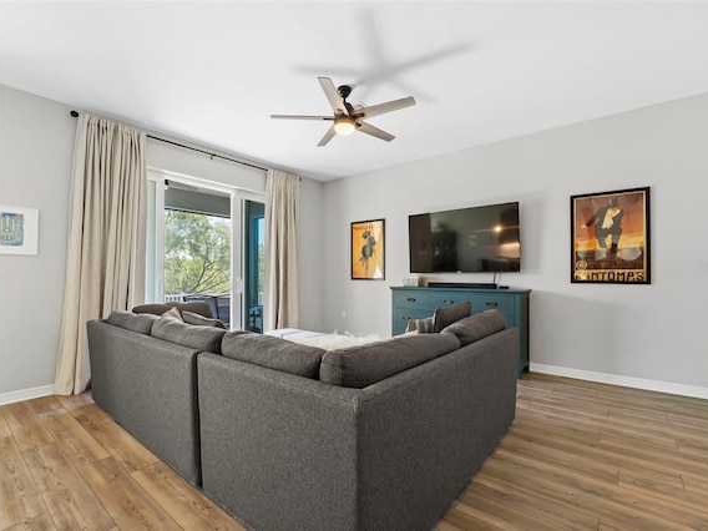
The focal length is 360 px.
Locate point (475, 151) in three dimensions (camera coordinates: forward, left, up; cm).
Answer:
(447, -148, 139)

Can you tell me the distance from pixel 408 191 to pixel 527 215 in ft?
5.23

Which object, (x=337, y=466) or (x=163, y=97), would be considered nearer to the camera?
(x=337, y=466)

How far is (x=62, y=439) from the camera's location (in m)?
2.27

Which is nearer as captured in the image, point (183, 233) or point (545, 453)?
point (545, 453)

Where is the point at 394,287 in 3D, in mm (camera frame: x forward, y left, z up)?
(4779, -527, -287)

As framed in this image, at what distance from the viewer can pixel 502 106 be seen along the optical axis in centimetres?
340

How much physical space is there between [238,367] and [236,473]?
45cm

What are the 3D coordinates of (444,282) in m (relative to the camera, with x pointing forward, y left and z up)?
(4.71, -1.16, -0.22)

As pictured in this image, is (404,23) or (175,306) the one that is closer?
(404,23)

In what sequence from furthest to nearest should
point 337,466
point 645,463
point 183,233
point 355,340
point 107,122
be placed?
point 183,233
point 107,122
point 355,340
point 645,463
point 337,466

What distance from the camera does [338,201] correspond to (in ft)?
19.3

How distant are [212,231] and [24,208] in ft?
6.35

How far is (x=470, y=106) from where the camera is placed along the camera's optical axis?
340cm

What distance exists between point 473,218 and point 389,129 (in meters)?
1.45

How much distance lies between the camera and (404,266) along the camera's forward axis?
512cm

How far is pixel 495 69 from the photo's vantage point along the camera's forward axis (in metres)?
2.78

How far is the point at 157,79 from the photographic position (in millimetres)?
2847

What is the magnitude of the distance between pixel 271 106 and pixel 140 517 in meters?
3.13

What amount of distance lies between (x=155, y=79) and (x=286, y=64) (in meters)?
1.09

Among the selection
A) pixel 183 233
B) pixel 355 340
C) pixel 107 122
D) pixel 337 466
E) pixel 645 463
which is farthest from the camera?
pixel 183 233

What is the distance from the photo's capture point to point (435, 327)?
225 cm

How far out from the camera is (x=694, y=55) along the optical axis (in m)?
2.65
